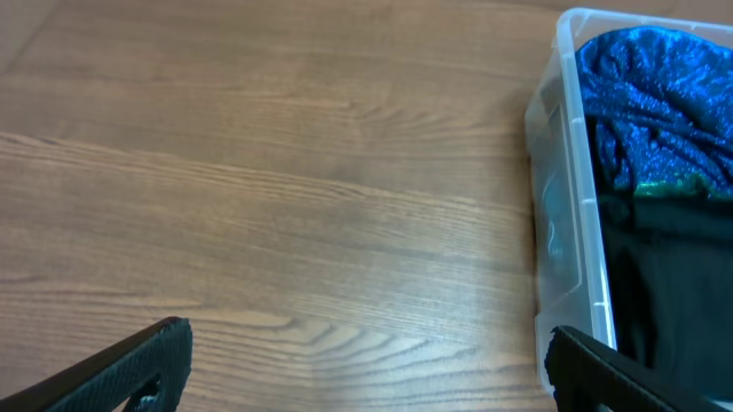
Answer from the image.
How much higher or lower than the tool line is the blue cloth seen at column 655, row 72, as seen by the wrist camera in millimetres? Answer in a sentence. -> Seen from the wrist camera, the blue cloth seen at column 655, row 72 sits off the gripper axis vertically, at 36 mm up.
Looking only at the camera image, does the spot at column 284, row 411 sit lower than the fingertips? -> Yes.
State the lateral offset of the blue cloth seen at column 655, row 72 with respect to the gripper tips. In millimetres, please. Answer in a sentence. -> The TCP must translate sideways to align with the blue cloth seen at column 655, row 72, by 253 mm to the right.
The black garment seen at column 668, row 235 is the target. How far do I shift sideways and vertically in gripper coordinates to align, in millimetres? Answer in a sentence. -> Aligning the claw with the black garment seen at column 668, row 235 in the tool frame takes 252 mm to the right and 85 mm down.
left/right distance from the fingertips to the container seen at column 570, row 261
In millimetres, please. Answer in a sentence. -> Centering the tool tip on the container seen at column 570, row 261 calls for a sideways translation of 169 mm to the right.
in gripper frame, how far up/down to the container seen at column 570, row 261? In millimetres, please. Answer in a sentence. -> The gripper's vertical error to the container seen at column 570, row 261, expressed in its own frame, is 104 mm down.
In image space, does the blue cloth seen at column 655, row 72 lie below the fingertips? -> No.
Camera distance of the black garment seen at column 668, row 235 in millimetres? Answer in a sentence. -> The photo places the black garment seen at column 668, row 235 at a depth of 308 mm.
